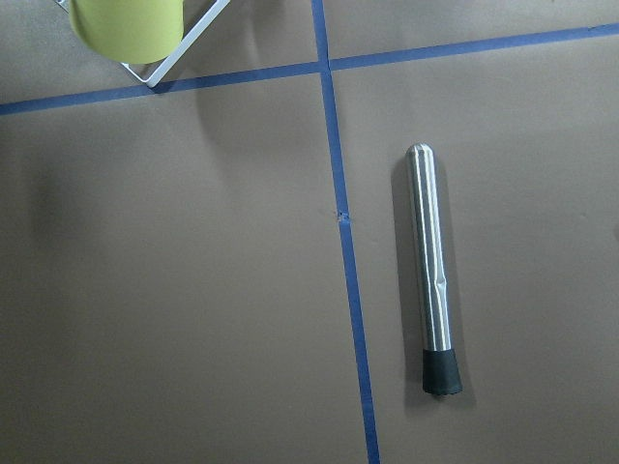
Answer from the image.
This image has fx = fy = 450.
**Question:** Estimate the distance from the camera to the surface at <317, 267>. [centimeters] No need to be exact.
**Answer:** Approximately 39 cm.

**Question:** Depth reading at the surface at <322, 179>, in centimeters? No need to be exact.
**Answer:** 39 cm, roughly.

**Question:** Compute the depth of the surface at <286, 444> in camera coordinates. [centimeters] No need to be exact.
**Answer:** Approximately 39 cm.

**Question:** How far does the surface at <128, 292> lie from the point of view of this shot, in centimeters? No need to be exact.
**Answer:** The camera is 39 cm from the surface at <128, 292>.

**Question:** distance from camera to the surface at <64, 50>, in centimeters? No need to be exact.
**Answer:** Somewhere near 40 cm.

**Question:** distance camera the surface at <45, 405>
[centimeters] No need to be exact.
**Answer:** 39 cm.

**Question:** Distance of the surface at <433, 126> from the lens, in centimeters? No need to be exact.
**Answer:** It's 39 cm away.

